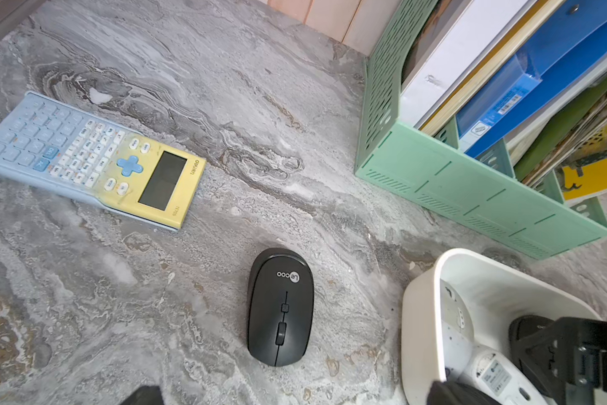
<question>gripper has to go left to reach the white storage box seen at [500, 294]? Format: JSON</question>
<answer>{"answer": false}</answer>
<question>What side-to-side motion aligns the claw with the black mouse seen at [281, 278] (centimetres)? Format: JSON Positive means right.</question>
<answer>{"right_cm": -1.2}</answer>
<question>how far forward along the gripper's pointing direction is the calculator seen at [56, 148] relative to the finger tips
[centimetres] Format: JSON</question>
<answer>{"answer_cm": 18.1}</answer>
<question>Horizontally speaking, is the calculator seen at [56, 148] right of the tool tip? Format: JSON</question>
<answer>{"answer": false}</answer>
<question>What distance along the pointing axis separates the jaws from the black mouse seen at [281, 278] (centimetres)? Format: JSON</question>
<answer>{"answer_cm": 13.7}</answer>
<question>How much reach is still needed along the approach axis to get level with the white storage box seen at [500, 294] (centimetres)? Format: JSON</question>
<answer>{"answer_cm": 19.9}</answer>
